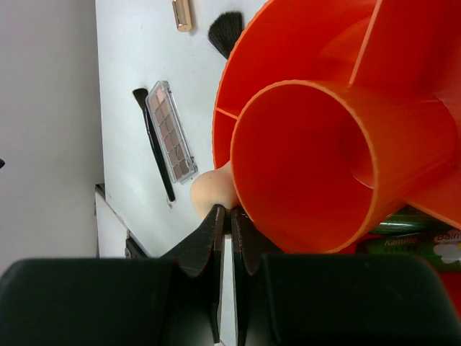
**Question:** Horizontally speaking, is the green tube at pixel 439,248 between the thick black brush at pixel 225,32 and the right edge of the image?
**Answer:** yes

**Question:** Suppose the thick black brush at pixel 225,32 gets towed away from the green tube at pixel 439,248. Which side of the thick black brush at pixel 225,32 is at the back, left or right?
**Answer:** right

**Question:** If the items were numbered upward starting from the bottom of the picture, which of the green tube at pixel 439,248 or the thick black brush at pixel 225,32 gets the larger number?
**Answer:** the thick black brush

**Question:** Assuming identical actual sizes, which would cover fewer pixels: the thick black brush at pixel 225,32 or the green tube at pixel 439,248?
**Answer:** the thick black brush

